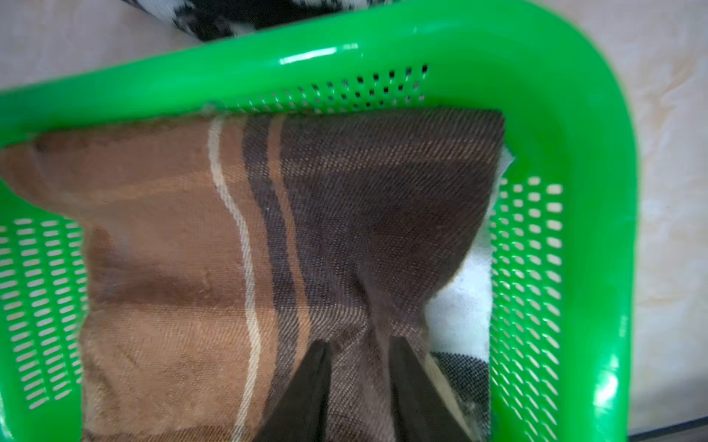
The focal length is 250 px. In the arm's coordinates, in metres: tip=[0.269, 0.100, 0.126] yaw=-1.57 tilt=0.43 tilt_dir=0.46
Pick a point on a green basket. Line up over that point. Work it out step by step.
Green basket: at (485, 54)
Where the gripper would land: (372, 305)
Offset right in the image ~ 0.049 m
Offset up in the image ~ 0.113 m
Image right, in the arm's axes = (cos(yaw), sin(yaw)) = (cos(-1.57), sin(-1.57)) = (0.001, -1.000)
Image up, in the arm's axes = (-sin(yaw), cos(yaw)) = (1.000, 0.001)
Move = offset right * image right + offset up * image up = 0.049 * (0.001, -1.000) + 0.113 * (1.000, 0.001) = (0.113, -0.049) m
Goal = tip + move = (0.269, 0.100) + (0.113, -0.049) = (0.382, 0.051) m
Length of the move = sqrt(0.113**2 + (-0.049)**2) = 0.123 m
Lined up to begin with (within 0.02 m)? 0.123 >= 0.02, so no
